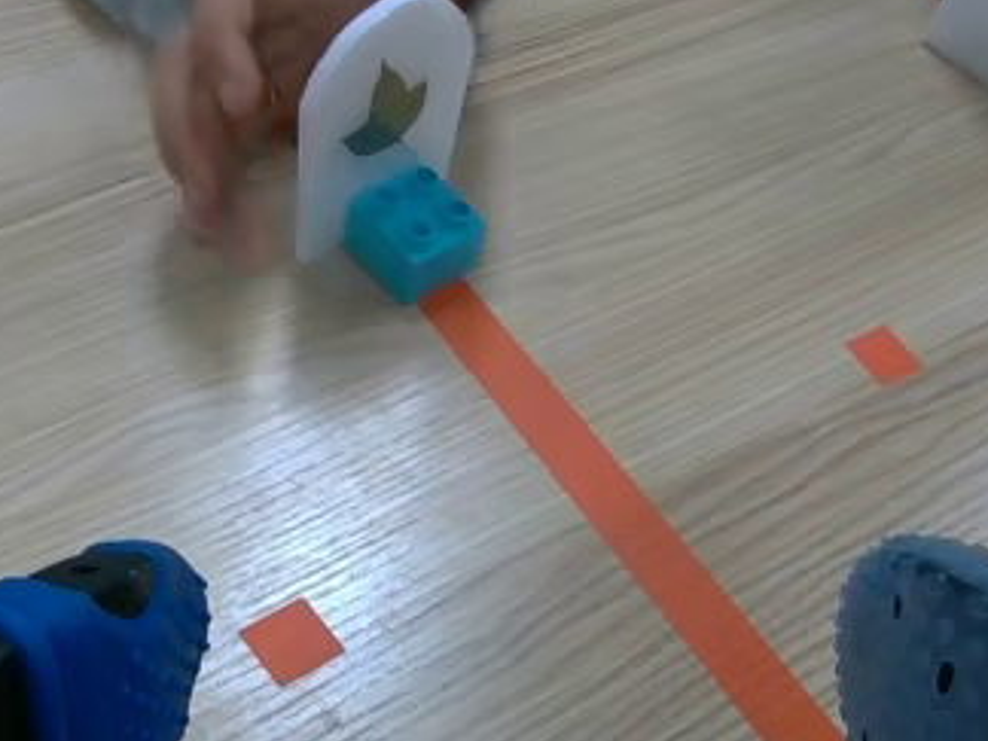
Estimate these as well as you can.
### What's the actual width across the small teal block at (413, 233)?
3.8cm.

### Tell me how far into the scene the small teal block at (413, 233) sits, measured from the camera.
36.2cm.

